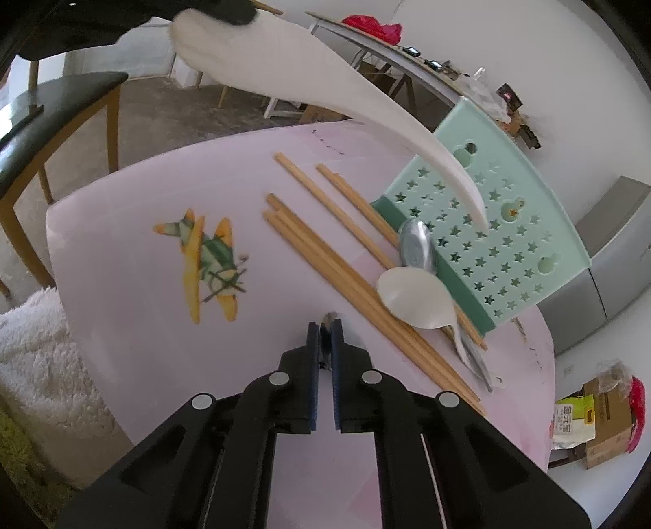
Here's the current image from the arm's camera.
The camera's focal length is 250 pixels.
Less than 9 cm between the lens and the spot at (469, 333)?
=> no
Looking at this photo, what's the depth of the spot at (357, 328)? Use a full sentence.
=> The spot at (357, 328) is at a depth of 15.1 cm.
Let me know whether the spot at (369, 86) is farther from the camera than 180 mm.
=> no
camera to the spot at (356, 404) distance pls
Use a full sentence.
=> In camera coordinates, the spot at (356, 404) has a depth of 6.8 cm.
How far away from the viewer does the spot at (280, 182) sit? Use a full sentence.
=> From where the picture was taken, the spot at (280, 182) is about 19.3 cm away.
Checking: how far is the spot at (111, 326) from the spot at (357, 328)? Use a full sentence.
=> Measured point to point, the spot at (111, 326) and the spot at (357, 328) are 13.7 cm apart.
